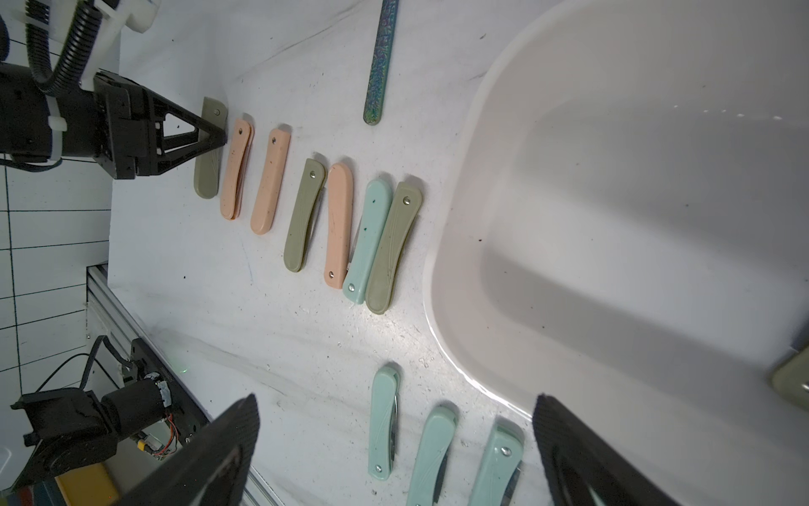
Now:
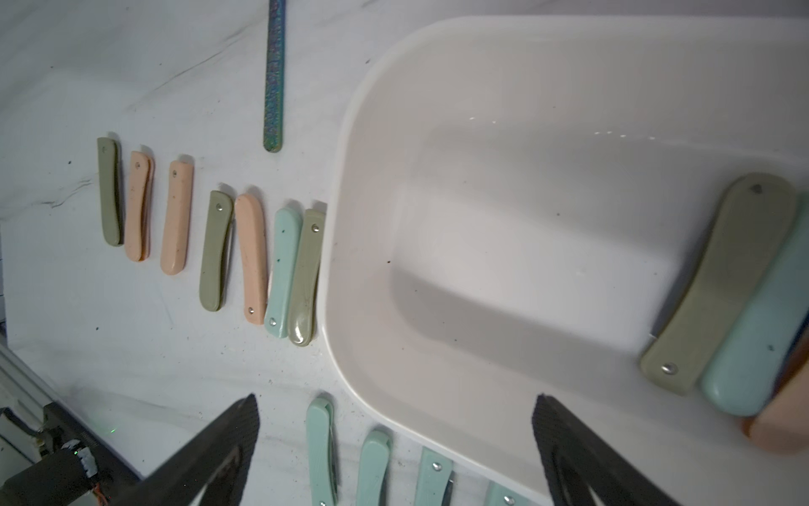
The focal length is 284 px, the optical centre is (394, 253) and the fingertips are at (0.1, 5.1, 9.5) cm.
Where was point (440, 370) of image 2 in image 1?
[525, 355]
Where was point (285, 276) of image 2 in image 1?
[370, 245]
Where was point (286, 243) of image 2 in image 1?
[375, 213]
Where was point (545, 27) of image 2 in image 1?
out of view
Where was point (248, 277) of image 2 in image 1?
[333, 243]
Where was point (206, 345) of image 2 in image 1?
[282, 304]
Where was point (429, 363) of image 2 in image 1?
[512, 347]
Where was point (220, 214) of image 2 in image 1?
[313, 181]
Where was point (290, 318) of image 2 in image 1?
[370, 286]
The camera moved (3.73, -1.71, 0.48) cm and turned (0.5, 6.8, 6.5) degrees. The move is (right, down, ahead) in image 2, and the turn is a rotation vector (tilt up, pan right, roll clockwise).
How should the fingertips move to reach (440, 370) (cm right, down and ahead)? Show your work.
Match in image 1: (525, 355)
Lens distortion: small
Without the rotation = (525, 355) rotated by (-0.5, -6.8, -6.5) degrees = (497, 340)
Parallax in x = 497 − 440 = 57 px
Pixels from centre = 497 − 394 = 103 px
Depth = (focal length × move right − pixels from centre × move ahead) / parallax = (284 × 3.73 − 103 × 0.48) / 57 = (1059.32 − 49.44) / 57 = 1009.88 / 57 = 17.7 cm
Right of the camera ≈ 2.9 cm
Down from the camera ≈ 6.8 cm
Offset = (right, down, depth) − fingertips = (2.9, 6.8, 17.7) − (0.1, 5.1, 9.5) = (2.8, 1.7, 8.2) cm
If I closed now, would that point be between the fingertips? no
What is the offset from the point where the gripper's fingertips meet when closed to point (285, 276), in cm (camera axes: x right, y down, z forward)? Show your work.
Match in image 1: (370, 245)
Lens distortion: small
Without the rotation = (370, 245) rotated by (-0.5, -6.8, -6.5) degrees = (335, 252)
Parallax in x = 335 − 285 = 50 px
Pixels from centre = 335 − 394 = -59 px
Depth = (focal length × move right − pixels from centre × move ahead) / parallax = (284 × 3.73 − (-59) × 0.48) / 50 = (1059.32 − (-28.32)) / 50 = 1087.64 / 50 = 21.8 cm
Right of the camera = (x − centre x) × depth / focal length = (285 − 394) × 21.8 / 284 = -8.4 cm
Down from the camera = (y − centre y) × depth / focal length = (276 − 253) × 21.8 / 284 = 1.8 cm
Offset = (right, down, depth) − fingertips = (-8.4, 1.8, 21.8) − (0.1, 5.1, 9.5) = (-8.5, -3.3, 12.3) cm
If I closed now, would that point be between the fingertips? no
